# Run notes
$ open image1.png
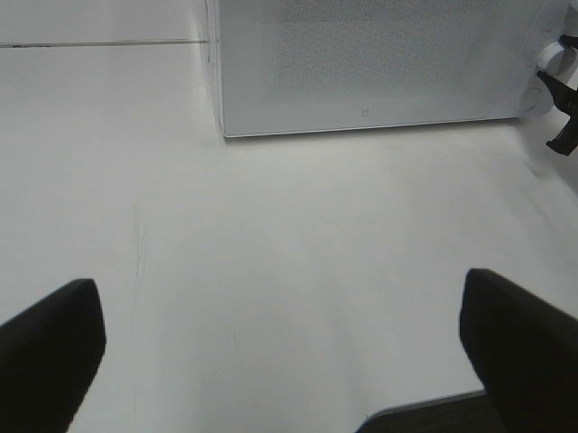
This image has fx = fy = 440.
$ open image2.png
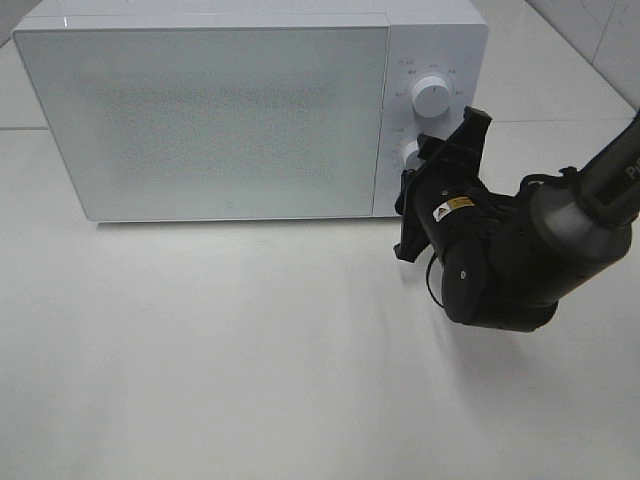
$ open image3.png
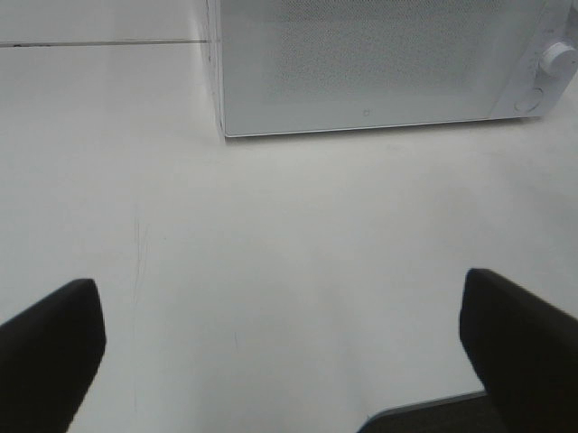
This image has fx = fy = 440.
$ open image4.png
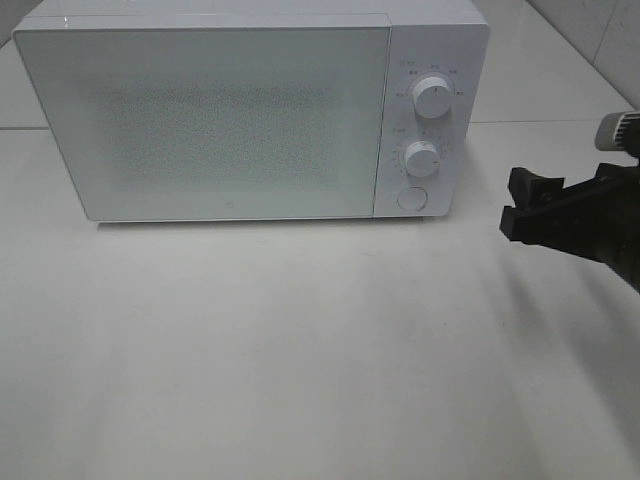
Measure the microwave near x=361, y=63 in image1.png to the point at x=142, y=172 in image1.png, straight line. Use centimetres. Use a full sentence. The distance separating the microwave near x=361, y=63 in image1.png and the point at x=142, y=172 in image1.png is roughly 27.4 cm.
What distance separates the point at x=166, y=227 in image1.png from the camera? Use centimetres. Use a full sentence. By my estimate, the point at x=166, y=227 in image1.png is 45.6 cm from the camera.
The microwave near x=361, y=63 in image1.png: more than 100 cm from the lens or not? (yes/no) No.
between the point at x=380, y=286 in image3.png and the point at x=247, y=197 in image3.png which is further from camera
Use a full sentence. Comparing the point at x=380, y=286 in image3.png with the point at x=247, y=197 in image3.png, the object at greater depth is the point at x=247, y=197 in image3.png.
